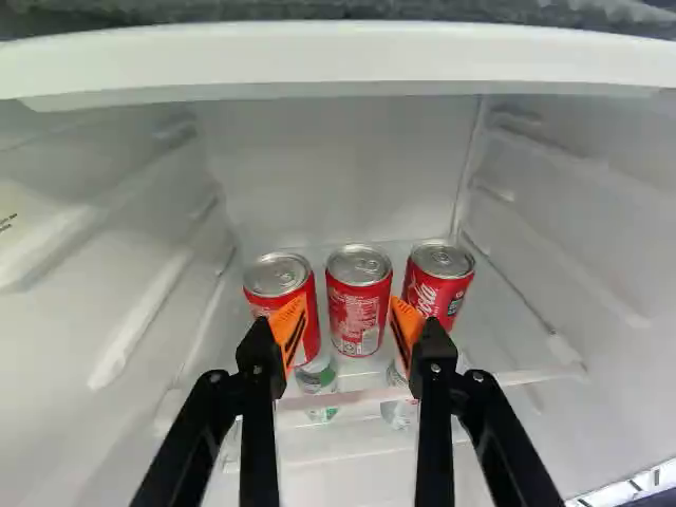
The 3D distance between point 319,126 and point 393,59 comes to twenty-eight centimetres.
The range from the camera to point 393,59 is nine centimetres.
The z-distance from the camera to point 287,235 is forty-two centimetres.
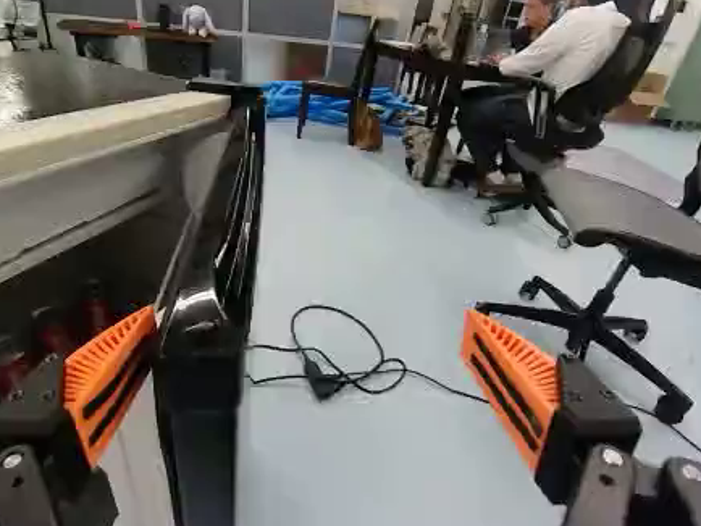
The 3D distance between point 453,221 and point 88,384 comes to two hundred twenty-one centimetres.
The range from the camera to point 427,421 is one hundred eleven centimetres.
The z-distance from the camera to point 653,462 is one hundred fifteen centimetres.
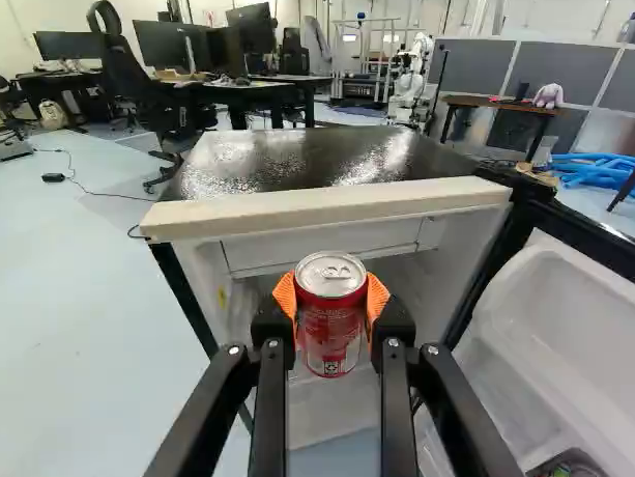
The 3D distance between point 231,0 and point 433,467 comes to seven hundred forty-five centimetres.
The range from the camera to point 215,34 is two hundred thirteen centimetres.
The z-distance from the camera to point 433,467 is fifty-three centimetres.
